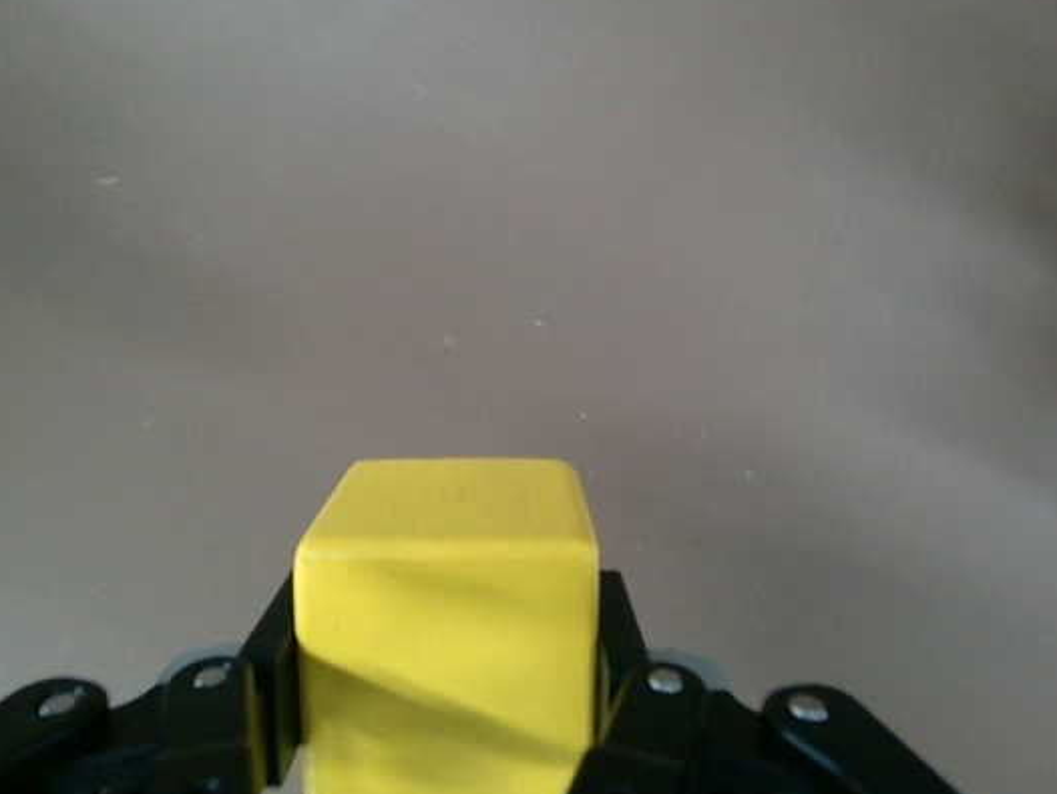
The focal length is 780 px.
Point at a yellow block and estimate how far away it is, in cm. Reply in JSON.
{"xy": [443, 571], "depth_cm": 12.9}
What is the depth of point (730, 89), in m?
0.42
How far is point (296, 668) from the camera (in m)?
0.14
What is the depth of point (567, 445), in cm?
46.0
